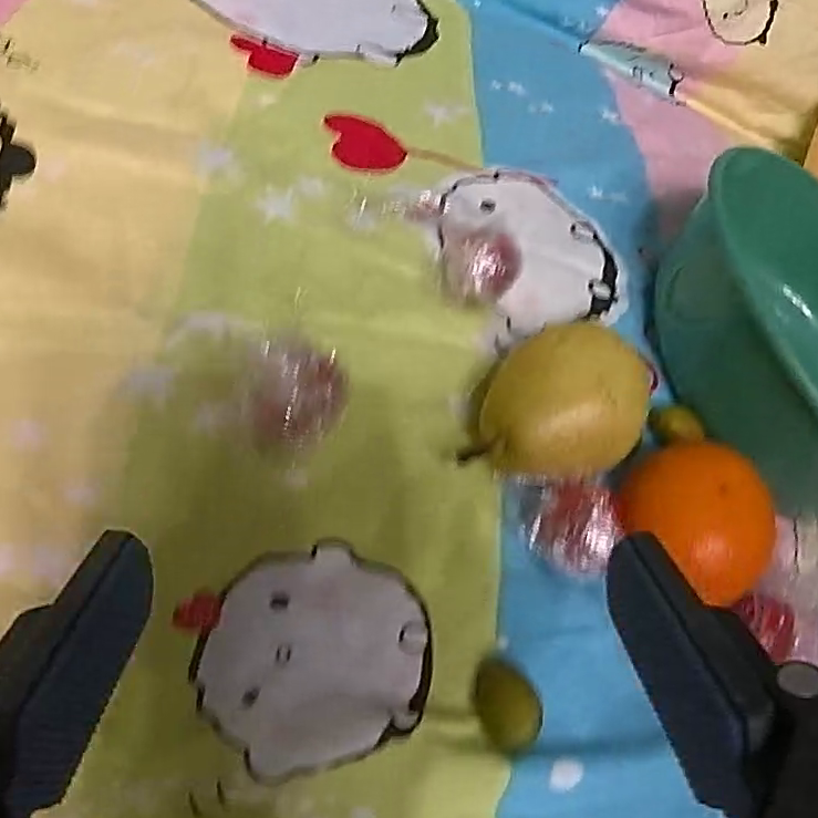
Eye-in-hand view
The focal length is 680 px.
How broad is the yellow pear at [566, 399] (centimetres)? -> 6 centimetres
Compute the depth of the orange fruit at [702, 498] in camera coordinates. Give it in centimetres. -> 21 centimetres
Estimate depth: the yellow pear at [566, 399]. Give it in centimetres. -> 21 centimetres
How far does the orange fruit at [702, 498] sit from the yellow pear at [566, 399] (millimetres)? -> 61 millimetres
